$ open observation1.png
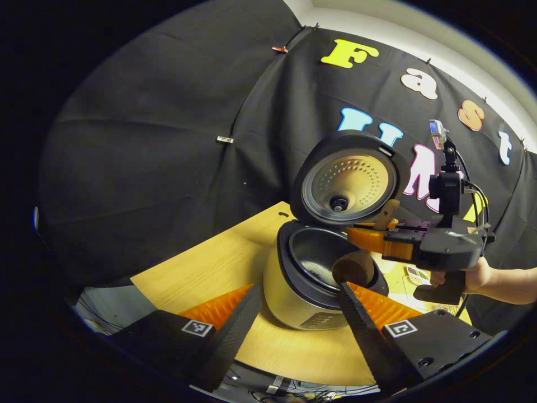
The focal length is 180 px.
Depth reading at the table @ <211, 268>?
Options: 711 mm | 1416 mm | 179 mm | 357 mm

357 mm

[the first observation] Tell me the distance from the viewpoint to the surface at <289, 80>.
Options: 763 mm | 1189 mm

763 mm

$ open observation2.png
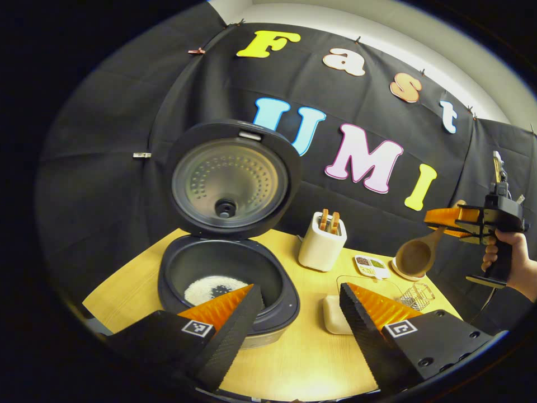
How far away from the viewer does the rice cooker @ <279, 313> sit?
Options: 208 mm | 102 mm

208 mm

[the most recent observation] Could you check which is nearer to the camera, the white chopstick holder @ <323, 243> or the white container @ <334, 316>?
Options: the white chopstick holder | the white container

the white container

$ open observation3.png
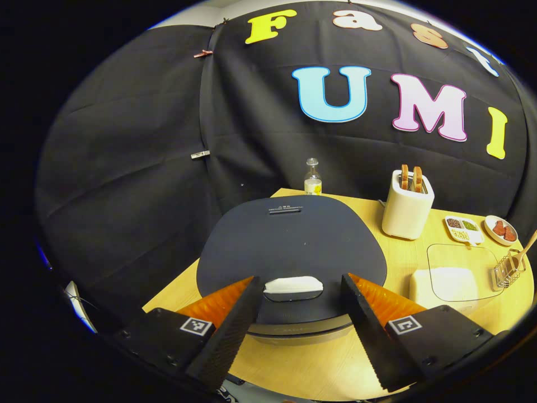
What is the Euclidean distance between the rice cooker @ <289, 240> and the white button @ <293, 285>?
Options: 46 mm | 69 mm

69 mm

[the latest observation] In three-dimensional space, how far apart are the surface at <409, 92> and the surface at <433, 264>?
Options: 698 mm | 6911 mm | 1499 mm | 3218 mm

698 mm

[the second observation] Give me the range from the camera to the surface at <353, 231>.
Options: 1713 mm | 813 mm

813 mm

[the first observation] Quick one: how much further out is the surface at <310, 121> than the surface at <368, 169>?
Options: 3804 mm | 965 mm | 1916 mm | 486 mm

486 mm

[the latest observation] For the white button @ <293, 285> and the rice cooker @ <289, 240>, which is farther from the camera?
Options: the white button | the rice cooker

the rice cooker

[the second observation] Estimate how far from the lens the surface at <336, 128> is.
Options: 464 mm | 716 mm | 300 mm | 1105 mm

716 mm

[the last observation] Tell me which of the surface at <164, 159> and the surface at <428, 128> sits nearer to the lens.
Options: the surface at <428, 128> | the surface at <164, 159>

the surface at <428, 128>

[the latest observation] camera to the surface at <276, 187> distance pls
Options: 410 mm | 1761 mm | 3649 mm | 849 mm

849 mm

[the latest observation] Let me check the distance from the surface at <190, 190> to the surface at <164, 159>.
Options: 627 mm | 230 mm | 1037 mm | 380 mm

230 mm

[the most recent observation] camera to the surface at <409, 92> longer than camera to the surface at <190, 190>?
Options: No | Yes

No

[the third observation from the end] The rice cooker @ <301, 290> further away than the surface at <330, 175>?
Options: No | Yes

No

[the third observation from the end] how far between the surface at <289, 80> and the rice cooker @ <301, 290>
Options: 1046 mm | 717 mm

1046 mm

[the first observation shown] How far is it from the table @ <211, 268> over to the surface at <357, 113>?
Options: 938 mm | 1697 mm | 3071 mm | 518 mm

938 mm

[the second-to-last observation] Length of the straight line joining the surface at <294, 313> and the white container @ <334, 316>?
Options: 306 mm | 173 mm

173 mm

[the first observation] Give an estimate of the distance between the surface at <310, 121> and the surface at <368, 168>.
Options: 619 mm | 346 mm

619 mm

